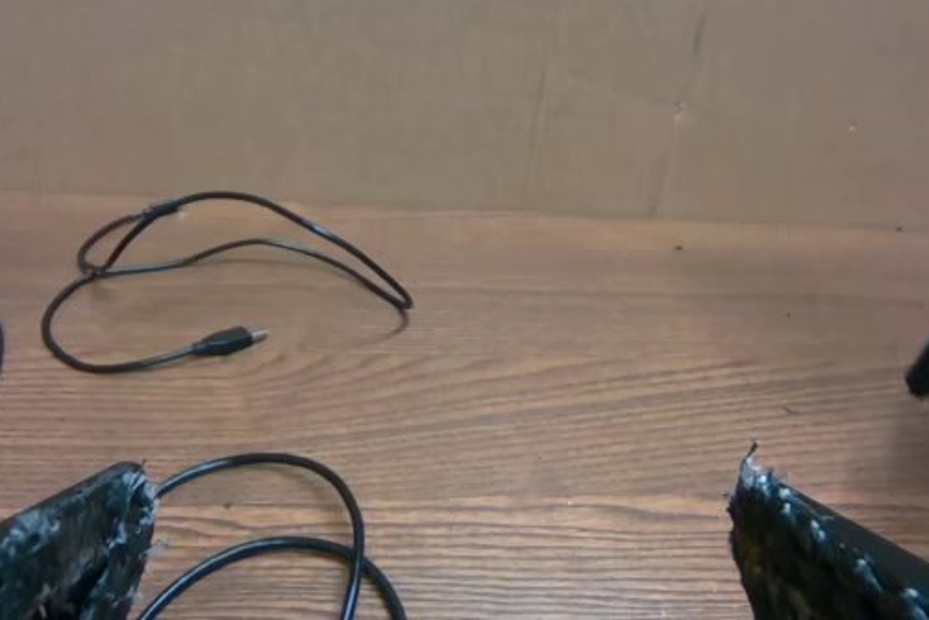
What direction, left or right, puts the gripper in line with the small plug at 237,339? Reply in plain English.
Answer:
Relative to the gripper, the small plug at 237,339 is on the left.
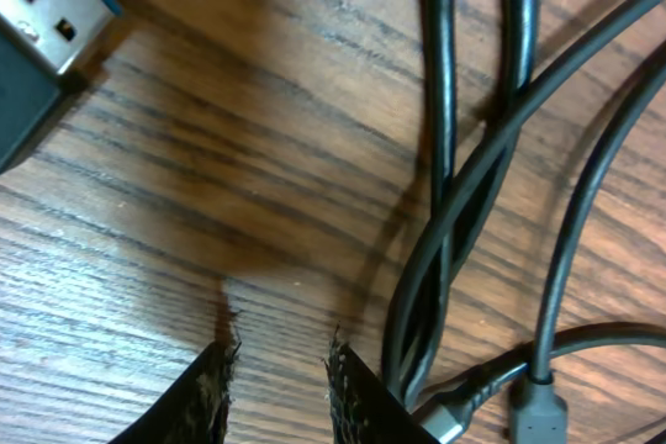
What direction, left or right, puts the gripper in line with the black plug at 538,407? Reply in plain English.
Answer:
Relative to the gripper, the black plug at 538,407 is on the right.
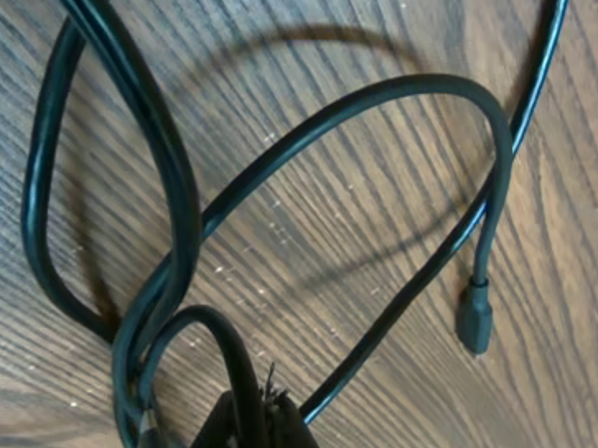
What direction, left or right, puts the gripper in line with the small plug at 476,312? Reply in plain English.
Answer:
Relative to the gripper, the small plug at 476,312 is on the right.
